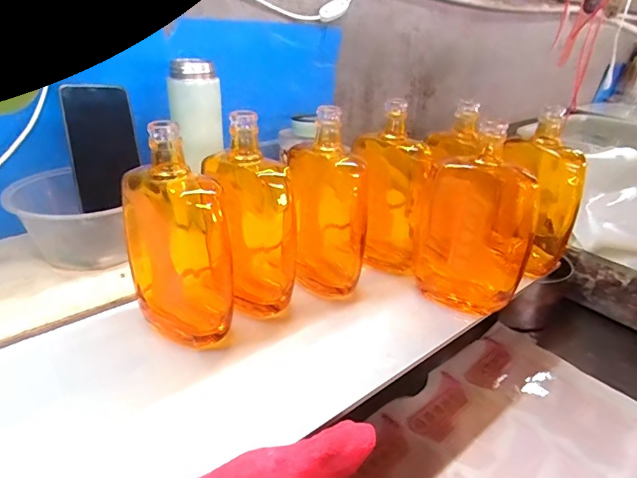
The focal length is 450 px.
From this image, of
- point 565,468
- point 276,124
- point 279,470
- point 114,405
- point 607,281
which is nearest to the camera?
point 279,470

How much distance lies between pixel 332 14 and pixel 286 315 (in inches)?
21.12

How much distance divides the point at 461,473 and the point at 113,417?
0.328 metres

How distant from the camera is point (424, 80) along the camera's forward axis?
1.029 meters

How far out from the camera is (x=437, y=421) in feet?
1.630

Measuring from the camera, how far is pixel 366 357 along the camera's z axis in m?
0.429

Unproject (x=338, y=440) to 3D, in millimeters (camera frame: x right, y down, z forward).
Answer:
(14, 139, 310)

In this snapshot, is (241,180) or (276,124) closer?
(241,180)

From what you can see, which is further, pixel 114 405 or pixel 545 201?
pixel 545 201

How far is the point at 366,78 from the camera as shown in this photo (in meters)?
0.926

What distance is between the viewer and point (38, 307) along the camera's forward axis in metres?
0.443

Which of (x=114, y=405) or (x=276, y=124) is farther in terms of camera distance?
(x=276, y=124)

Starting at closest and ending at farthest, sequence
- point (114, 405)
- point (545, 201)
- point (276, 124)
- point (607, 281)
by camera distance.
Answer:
point (114, 405) → point (545, 201) → point (607, 281) → point (276, 124)

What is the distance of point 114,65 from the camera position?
0.596 metres

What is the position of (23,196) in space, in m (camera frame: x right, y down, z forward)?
(-0.339, -0.048, 0.513)

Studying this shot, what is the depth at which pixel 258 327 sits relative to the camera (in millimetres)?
449

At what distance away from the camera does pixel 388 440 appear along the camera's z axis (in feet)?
1.556

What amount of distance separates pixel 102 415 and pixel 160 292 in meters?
0.111

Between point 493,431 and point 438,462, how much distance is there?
0.077 m

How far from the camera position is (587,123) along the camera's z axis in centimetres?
162.0

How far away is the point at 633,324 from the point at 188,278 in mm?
643

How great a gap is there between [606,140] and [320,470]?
1.842m

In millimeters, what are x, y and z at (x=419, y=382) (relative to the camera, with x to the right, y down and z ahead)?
(121, 172, 536)
